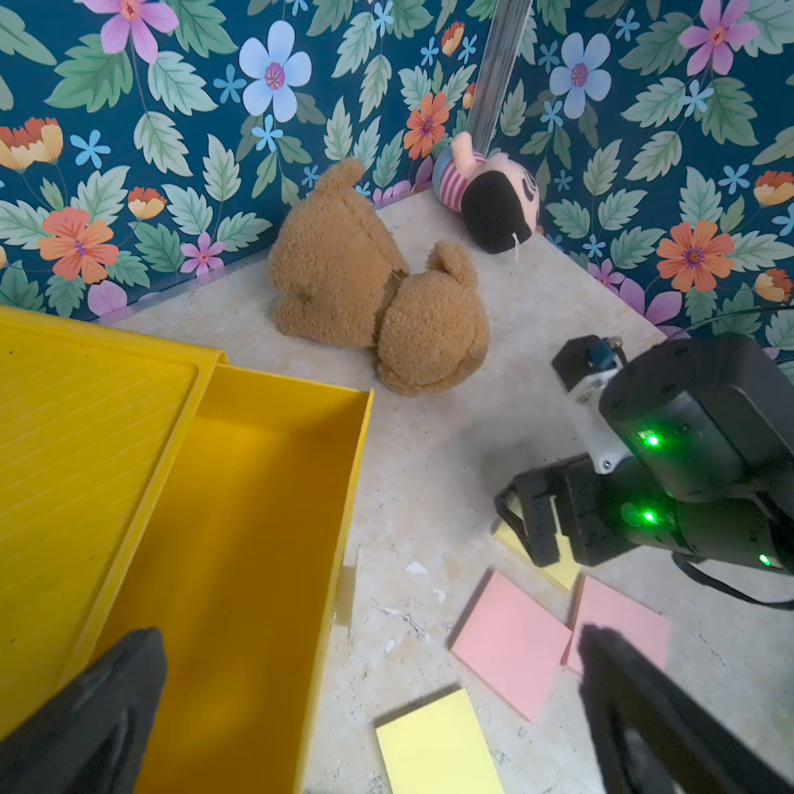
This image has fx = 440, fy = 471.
Query: Numbering the items starting from the image's left edge, which gets number 1, the brown teddy bear or the pink sticky note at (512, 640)?
a) the pink sticky note
b) the brown teddy bear
Result: b) the brown teddy bear
Query: Quick one: tapping the pink sticky note to move it nearer the brown teddy bear. right or left side, as seen in the image?
a) right
b) left
Result: a) right
